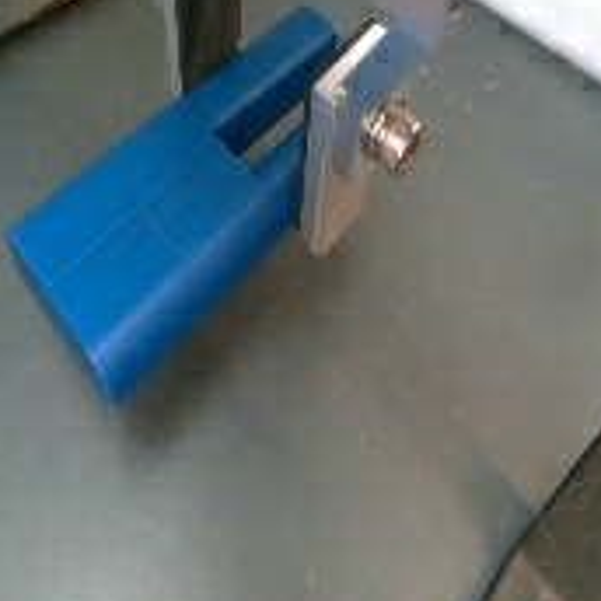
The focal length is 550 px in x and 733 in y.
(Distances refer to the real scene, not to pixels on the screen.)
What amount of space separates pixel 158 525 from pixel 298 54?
0.100m

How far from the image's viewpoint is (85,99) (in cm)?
18.8

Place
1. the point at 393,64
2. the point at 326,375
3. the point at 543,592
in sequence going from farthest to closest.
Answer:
the point at 326,375, the point at 543,592, the point at 393,64

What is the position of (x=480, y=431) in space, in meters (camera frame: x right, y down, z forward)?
(0.047, 0.026, 0.152)

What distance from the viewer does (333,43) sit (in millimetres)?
157

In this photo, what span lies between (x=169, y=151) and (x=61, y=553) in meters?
0.077

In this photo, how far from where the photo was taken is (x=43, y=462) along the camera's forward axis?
13.6 cm

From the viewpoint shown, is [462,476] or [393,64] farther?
[462,476]

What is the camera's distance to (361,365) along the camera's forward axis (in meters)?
0.157

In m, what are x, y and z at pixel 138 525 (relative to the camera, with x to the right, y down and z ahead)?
(-0.040, 0.042, 0.132)

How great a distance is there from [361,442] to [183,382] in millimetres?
49

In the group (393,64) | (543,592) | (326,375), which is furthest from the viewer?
(326,375)

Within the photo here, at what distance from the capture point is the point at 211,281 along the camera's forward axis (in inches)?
4.62

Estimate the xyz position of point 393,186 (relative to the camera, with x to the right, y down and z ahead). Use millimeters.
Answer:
(30, -28, 184)

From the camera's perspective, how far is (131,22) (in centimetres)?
20.7

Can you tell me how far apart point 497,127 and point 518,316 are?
5.9 centimetres

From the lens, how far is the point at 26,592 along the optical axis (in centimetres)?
12.4

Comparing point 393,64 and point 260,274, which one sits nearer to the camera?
point 393,64

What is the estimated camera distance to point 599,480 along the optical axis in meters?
0.125

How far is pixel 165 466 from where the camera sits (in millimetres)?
139

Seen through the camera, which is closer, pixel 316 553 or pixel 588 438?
pixel 316 553

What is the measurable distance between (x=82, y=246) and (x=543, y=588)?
4.60 inches

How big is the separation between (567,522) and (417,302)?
0.190ft
